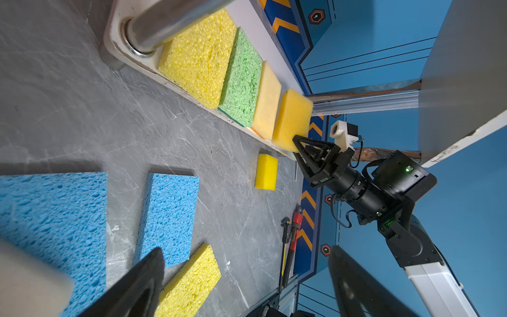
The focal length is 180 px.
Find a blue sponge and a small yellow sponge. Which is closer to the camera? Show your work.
Blue sponge: pixel (166, 226), depth ≈ 24.3 cm
Small yellow sponge: pixel (185, 292), depth ≈ 27.3 cm
Compare the depths: 24.3 < 27.3
Closer to the camera: blue sponge
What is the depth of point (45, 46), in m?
0.158
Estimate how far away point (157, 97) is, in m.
0.243
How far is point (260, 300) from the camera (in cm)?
50.7
